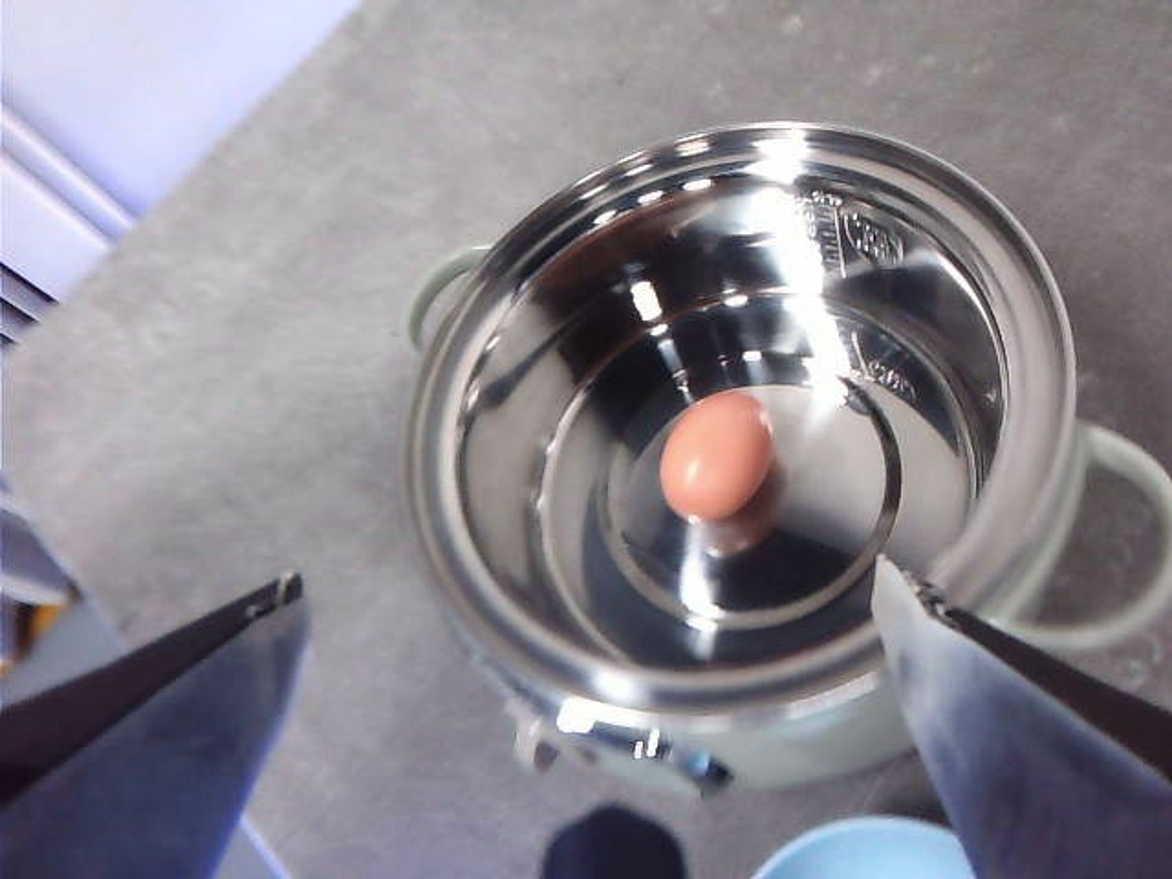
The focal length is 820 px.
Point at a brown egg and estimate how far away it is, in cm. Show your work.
Pixel: (718, 453)
Edge pixels: (678, 514), (754, 400)
Apparent size = sqrt((754 - 678)^2 + (514 - 400)^2) = 137 px
Actual size ≈ 5.7 cm
Distance = focal length * actual size / apparent size = 820 * 5.7 / 137 = 34.1 cm
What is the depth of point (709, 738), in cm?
25.4
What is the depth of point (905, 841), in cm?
7.9
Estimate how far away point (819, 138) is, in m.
0.32
